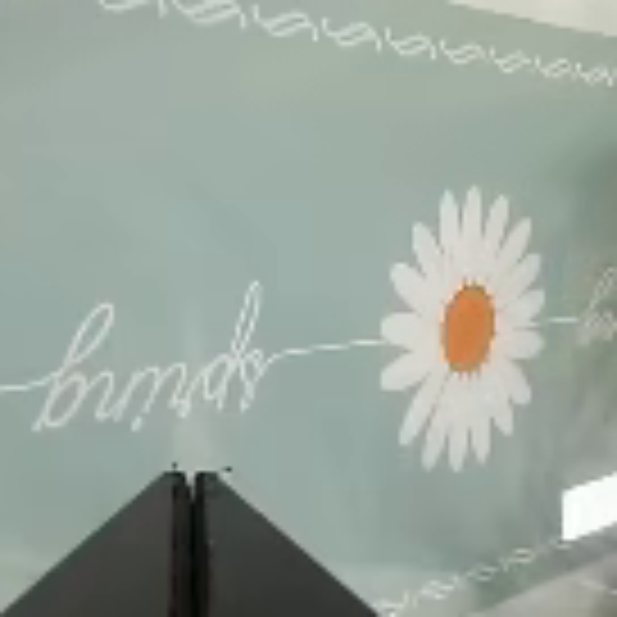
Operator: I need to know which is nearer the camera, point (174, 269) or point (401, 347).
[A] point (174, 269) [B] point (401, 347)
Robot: A
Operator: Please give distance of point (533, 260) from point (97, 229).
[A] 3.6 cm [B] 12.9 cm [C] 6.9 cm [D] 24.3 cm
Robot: D
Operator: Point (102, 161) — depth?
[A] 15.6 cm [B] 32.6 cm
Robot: B
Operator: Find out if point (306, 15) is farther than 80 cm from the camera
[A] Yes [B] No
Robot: B
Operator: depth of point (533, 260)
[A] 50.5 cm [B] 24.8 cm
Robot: A
